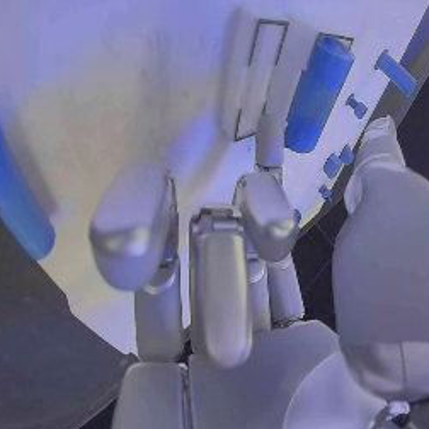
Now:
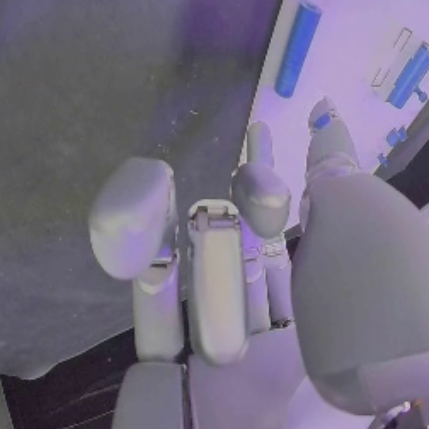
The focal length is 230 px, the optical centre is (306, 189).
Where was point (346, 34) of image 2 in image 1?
[121, 97]
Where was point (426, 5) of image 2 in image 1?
out of view
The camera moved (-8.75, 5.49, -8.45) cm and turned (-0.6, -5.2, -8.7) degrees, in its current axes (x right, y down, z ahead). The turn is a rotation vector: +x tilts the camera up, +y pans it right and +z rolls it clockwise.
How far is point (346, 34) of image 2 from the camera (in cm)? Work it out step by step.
Match in image 1: (121, 97)
Lens distortion: too large to triangulate
Depth ≈ 15.6 cm
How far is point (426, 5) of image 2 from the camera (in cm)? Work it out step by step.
Match in image 1: out of view, so can't triangulate
Depth ≈ 18.3 cm
